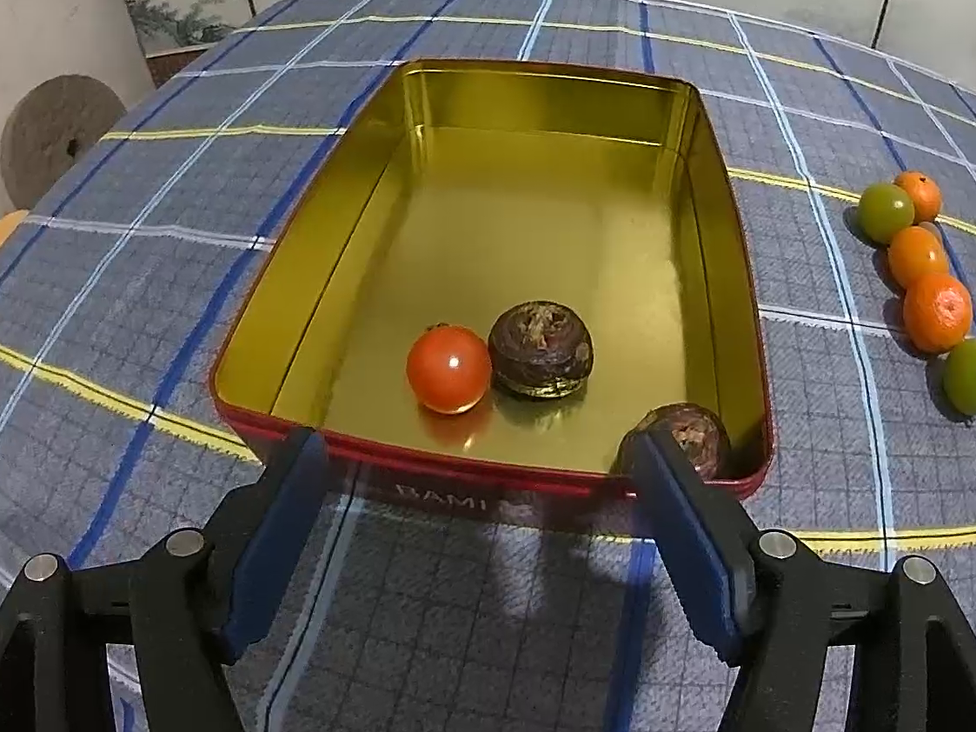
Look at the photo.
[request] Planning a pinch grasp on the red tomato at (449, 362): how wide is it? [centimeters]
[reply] roughly 3.0 cm
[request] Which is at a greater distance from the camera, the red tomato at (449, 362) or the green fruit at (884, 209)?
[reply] It's the green fruit.
